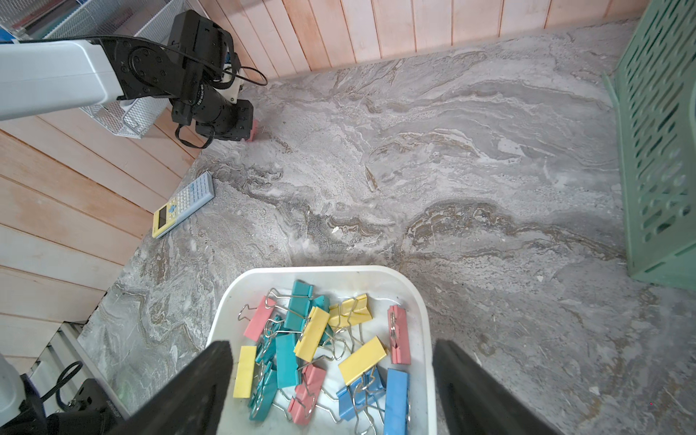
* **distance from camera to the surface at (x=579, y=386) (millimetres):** 203
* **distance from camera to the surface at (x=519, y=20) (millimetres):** 415
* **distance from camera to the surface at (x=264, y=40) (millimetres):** 669
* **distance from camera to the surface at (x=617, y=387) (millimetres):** 195
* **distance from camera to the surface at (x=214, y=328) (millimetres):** 293
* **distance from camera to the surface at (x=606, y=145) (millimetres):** 278
